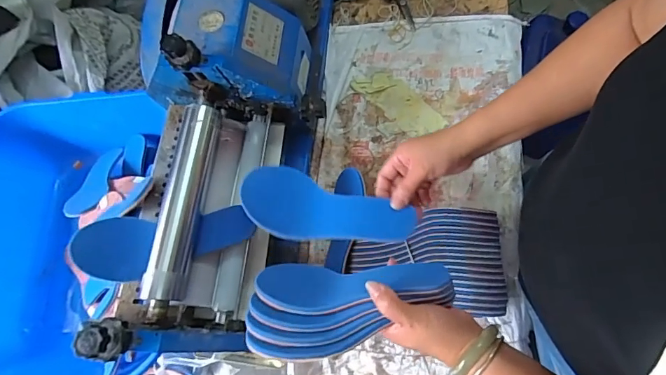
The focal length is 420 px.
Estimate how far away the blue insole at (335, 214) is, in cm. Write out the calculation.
Edge pixels: (241, 185), (406, 239)
Physical size ≈ 21.6 cm
Apparent size = √((406 − 241)² + (239 − 185)²) = 174 px
Depth = focal length × physical size / apparent size = 420 × 21.6 / 174 = 52.1 cm
